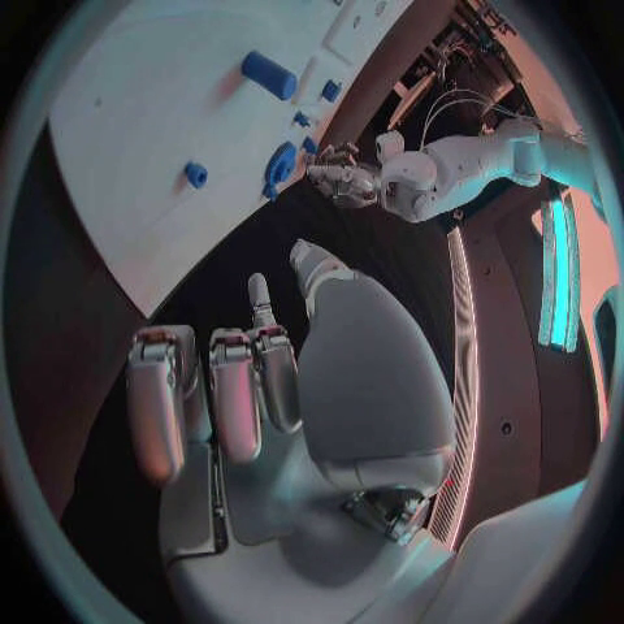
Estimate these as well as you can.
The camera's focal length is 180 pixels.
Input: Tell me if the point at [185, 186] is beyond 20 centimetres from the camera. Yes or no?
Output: no
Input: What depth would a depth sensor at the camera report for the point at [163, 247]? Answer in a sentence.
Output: The z-distance from the camera to the point at [163, 247] is 12.9 centimetres.
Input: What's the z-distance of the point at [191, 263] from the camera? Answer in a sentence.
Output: The camera's distance to the point at [191, 263] comes out to 20.0 centimetres.
